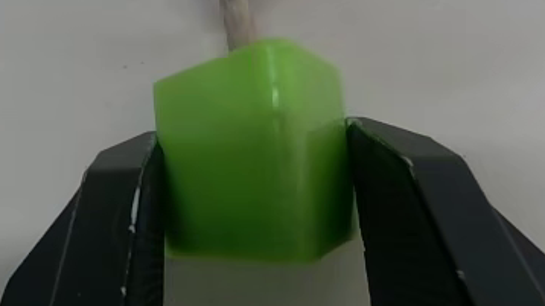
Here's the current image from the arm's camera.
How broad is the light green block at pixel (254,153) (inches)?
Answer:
Somewhere near 1.1 inches.
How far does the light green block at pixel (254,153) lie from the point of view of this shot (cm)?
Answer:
It's about 8.1 centimetres away.
